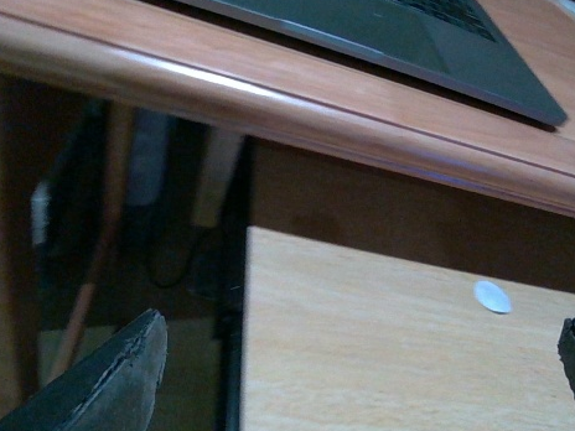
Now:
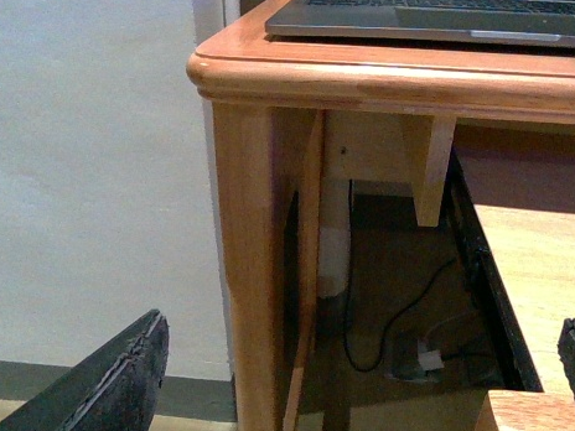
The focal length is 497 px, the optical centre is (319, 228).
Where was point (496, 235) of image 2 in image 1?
[260, 280]
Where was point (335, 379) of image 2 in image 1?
[132, 292]
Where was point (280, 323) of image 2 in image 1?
[25, 293]
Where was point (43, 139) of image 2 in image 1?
out of view
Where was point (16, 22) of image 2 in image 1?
out of view
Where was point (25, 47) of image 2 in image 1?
out of view
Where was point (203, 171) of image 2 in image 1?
out of view
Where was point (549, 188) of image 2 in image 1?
[339, 210]
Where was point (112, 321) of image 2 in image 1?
out of view
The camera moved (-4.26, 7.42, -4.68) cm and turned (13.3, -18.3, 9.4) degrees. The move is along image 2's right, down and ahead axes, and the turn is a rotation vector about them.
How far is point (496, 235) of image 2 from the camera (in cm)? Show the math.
In image 1: (260, 280)
Lens distortion: small
Without the rotation = (260, 280) rotated by (-13.3, 18.3, -9.4) degrees = (442, 400)
Shift in y = 400 - 235 = 165 px
Pixels from centre = 400 - 228 = 172 px
Depth = (focal length * move down - pixels from centre * move ahead) / shift = (497 * 7.42 - 172 * (-4.68)) / 165 = (3687.74 - (-804.96)) / 165 = 4492.7 / 165 = 27.2 cm
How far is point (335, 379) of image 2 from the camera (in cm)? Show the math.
In image 1: (132, 292)
Lens distortion: small
Without the rotation = (132, 292) rotated by (-13.3, 18.3, -9.4) degrees = (315, 425)
Shift in y = 425 - 379 = 46 px
Pixels from centre = 425 - 228 = 197 px
Depth = (focal length * move down - pixels from centre * move ahead) / shift = (497 * 7.42 - 197 * (-4.68)) / 46 = (3687.74 - (-921.96)) / 46 = 4609.7 / 46 = 100.2 cm
